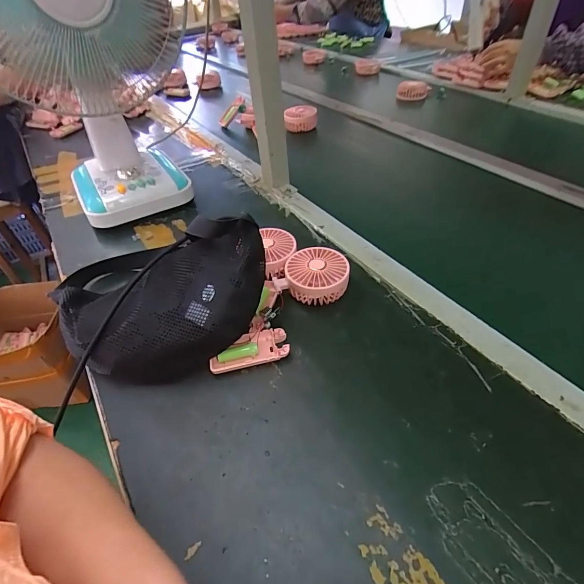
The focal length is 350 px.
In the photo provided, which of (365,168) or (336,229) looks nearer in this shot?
(336,229)

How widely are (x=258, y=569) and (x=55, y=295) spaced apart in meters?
0.380

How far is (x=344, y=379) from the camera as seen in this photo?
404 millimetres

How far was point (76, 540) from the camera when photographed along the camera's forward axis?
0.243 m

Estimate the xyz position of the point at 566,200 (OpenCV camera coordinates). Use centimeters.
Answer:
(43.2, -14.4, 55.6)

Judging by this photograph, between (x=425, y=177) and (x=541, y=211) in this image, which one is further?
(x=425, y=177)

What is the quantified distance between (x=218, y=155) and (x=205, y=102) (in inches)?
18.23

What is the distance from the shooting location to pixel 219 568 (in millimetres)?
288

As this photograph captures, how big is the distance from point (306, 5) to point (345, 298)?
4.518 ft

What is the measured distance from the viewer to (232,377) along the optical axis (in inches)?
16.36

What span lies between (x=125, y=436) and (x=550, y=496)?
1.324ft

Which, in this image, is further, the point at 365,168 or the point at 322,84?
the point at 322,84

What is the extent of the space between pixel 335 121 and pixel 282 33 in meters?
0.997

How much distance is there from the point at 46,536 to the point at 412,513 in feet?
0.924

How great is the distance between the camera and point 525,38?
0.818 m

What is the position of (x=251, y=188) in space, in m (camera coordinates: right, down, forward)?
(-0.083, -0.211, 0.724)

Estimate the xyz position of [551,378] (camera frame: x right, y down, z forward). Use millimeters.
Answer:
(274, 91, 372)

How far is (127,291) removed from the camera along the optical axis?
0.435 metres

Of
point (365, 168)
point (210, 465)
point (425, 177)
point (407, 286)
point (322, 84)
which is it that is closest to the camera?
point (210, 465)

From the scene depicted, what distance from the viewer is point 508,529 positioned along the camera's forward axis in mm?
294

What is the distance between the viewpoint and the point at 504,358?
0.399 m

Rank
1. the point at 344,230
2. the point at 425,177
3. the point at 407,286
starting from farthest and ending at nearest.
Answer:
the point at 425,177
the point at 344,230
the point at 407,286

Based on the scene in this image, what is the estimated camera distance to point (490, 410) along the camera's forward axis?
1.196 feet
